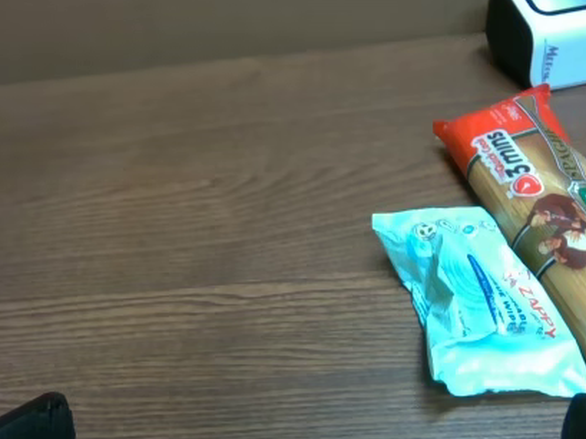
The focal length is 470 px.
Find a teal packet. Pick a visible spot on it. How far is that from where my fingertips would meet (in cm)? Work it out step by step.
Where the fingertips would meet: pixel (304, 420), depth ~ 9.5 cm
Teal packet: pixel (502, 345), depth ~ 23.4 cm
Forward = object depth - fingertip depth = 23.4 - 9.5 = 13.9 cm
Right of the fingertips ~ 9.9 cm
Down from the fingertips ~ 1.1 cm
Distance = sqrt(forward**2 + right**2 + down**2) = sqrt(13.9**2 + 9.9**2 + 1.1**2) = 17.1 cm
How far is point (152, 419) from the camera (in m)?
0.249
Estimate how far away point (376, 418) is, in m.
0.238
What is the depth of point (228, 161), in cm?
41.8
